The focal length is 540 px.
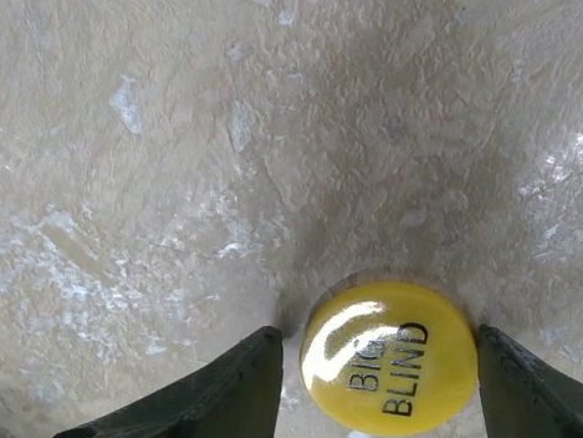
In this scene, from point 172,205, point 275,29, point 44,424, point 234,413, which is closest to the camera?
point 234,413

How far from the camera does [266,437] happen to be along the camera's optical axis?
0.124m

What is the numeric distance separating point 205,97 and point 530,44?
7.5cm

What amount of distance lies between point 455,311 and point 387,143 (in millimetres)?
48

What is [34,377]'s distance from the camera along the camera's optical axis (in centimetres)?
17.7

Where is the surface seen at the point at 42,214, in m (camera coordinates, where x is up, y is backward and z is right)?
(0.001, -0.154, -0.064)

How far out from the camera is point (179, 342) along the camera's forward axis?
0.162 m

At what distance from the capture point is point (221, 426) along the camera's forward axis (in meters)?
0.092

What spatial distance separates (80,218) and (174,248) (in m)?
0.025

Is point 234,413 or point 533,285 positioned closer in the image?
point 234,413

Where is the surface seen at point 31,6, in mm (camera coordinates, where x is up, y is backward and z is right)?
(47, -133, -56)

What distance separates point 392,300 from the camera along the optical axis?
137 millimetres

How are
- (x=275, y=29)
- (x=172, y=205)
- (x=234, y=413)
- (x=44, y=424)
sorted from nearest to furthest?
1. (x=234, y=413)
2. (x=275, y=29)
3. (x=172, y=205)
4. (x=44, y=424)

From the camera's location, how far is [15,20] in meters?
0.135

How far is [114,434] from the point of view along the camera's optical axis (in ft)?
0.251

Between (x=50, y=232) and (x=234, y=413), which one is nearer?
(x=234, y=413)

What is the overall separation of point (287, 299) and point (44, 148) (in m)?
0.071

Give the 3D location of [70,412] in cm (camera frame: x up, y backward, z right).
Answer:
(-6.1, -18.1, -6.9)

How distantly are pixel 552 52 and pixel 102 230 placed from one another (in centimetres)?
12.0

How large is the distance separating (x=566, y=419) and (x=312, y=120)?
0.085 meters

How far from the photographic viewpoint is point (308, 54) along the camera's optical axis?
4.89 inches

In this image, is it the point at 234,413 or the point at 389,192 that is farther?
the point at 389,192

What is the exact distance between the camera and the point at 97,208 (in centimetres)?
15.0
